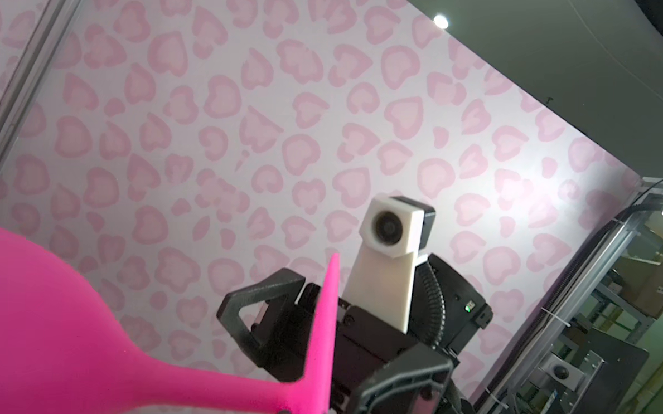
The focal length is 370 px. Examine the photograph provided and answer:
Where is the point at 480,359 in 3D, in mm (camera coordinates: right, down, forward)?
(292, 285, 770)

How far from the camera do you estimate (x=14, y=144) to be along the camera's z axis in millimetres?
637

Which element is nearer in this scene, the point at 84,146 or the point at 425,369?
the point at 425,369

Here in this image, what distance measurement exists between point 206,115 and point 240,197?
15.3 cm

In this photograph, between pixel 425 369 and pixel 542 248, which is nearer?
pixel 425 369

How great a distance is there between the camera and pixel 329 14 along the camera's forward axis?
674mm

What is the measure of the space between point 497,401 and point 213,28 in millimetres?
837

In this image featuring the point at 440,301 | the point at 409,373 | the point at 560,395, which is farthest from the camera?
the point at 560,395

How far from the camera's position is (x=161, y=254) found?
27.39 inches

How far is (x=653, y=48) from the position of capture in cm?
208.7

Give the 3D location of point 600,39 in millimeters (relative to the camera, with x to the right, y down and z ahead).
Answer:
(1462, -857, 2224)

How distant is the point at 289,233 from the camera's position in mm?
717

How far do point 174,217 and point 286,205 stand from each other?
216 millimetres

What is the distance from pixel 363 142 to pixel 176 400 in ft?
2.110

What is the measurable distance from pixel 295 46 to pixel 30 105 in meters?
0.486

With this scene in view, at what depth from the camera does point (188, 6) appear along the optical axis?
2.109 feet

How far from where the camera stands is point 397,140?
71.6 cm

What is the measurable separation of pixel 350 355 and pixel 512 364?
62.5 cm

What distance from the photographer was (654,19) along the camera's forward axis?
6.640 feet

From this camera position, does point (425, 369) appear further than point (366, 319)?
No

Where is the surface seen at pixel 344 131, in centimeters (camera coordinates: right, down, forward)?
(2.0, -13.1, 70.4)

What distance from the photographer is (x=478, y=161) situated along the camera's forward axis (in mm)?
732

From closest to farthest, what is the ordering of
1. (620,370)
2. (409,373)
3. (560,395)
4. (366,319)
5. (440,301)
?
(409,373) → (366,319) → (440,301) → (620,370) → (560,395)
